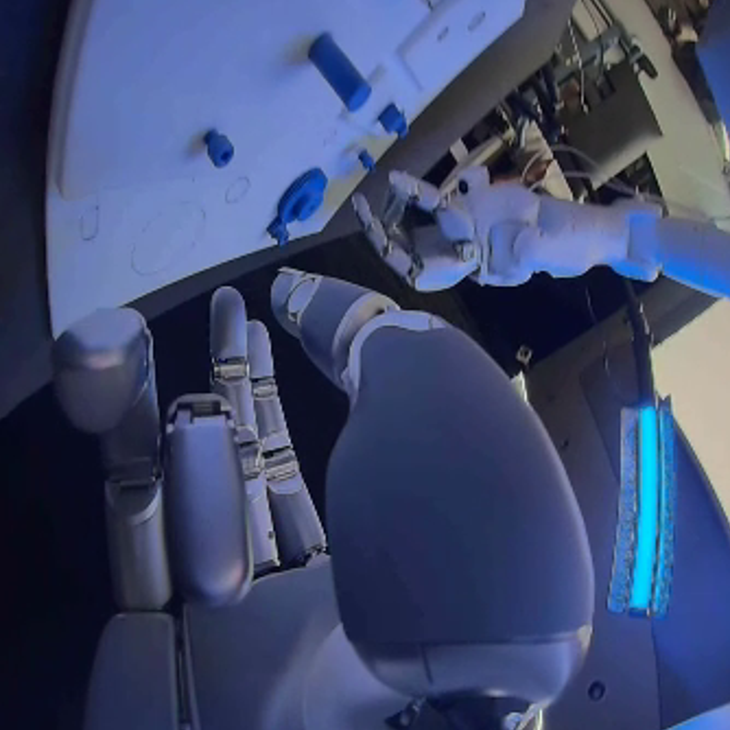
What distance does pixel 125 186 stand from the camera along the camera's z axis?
0.11 meters

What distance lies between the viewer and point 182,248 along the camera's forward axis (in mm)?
208

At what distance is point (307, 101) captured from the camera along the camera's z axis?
0.590ft

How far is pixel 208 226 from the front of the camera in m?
0.22

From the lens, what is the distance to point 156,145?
0.11 metres

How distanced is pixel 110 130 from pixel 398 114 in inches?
10.21

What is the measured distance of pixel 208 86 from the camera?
110 millimetres

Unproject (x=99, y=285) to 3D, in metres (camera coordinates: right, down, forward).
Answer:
(-0.183, -0.049, 0.150)

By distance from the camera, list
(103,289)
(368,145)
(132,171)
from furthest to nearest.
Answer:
(368,145)
(103,289)
(132,171)

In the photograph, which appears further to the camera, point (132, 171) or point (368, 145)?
point (368, 145)

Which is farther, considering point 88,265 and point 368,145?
point 368,145

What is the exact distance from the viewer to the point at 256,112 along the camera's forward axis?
0.15 metres

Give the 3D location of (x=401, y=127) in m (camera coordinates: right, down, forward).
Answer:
(0.042, -0.203, 0.279)

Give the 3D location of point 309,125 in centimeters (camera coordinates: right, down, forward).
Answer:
(-4.1, -15.6, 20.7)

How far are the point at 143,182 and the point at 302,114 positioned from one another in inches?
4.78

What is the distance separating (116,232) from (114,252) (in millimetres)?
16

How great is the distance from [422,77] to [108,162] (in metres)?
0.29

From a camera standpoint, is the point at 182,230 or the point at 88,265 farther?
the point at 182,230

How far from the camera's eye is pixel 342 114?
22.6 cm

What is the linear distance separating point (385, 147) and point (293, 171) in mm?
157

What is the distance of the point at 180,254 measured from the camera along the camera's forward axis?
0.21 metres

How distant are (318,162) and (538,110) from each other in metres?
0.80

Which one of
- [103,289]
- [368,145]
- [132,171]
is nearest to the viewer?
[132,171]
